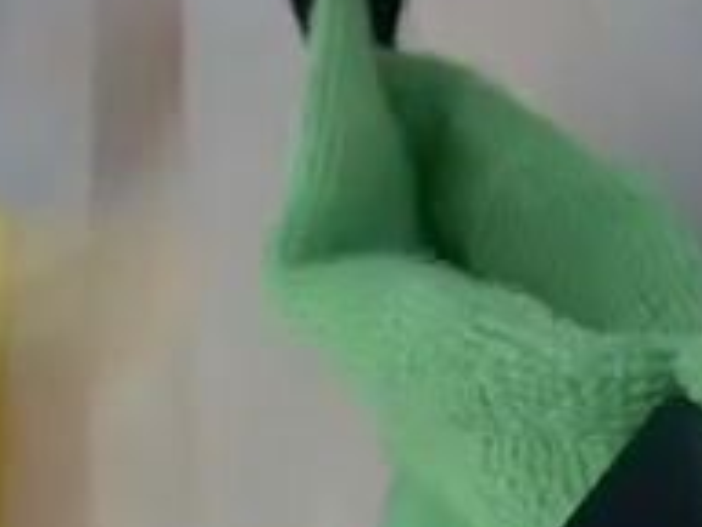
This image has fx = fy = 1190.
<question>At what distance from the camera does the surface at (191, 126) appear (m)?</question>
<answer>About 0.375 meters from the camera.</answer>
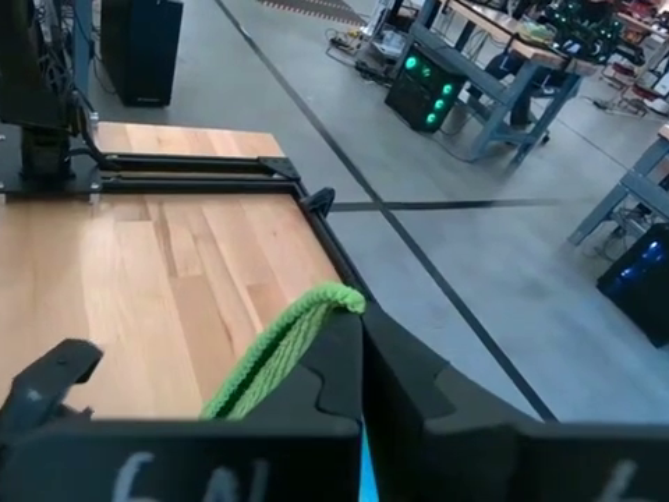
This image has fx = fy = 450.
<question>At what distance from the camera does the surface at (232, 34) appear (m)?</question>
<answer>About 3.432 meters from the camera.</answer>
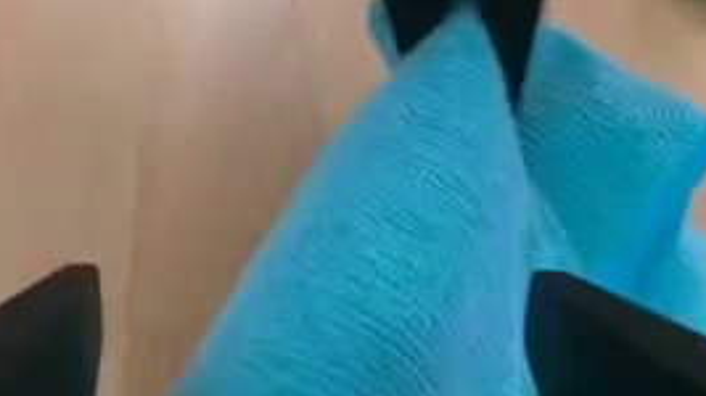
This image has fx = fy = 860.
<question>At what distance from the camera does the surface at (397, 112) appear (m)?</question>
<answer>About 0.146 meters from the camera.</answer>
